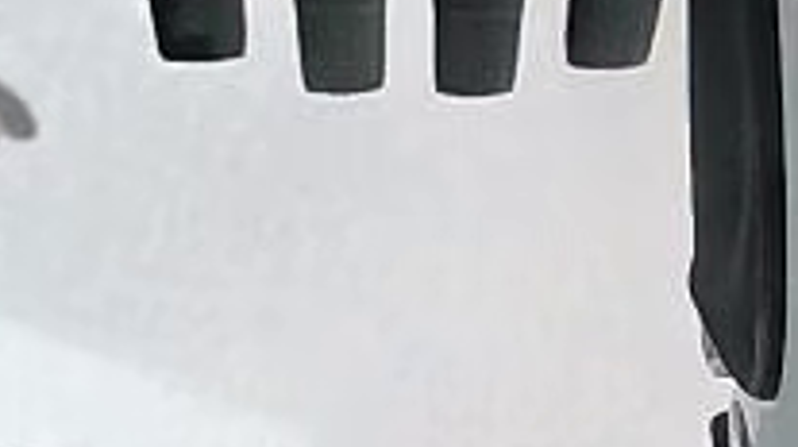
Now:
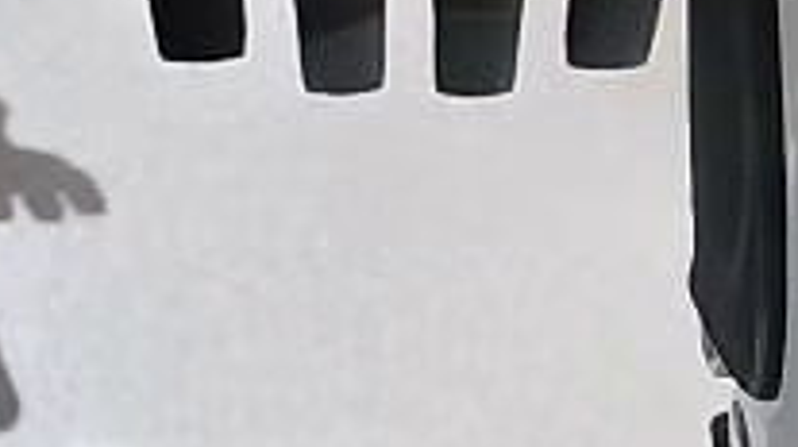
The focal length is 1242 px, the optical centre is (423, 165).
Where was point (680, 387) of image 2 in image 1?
[580, 344]
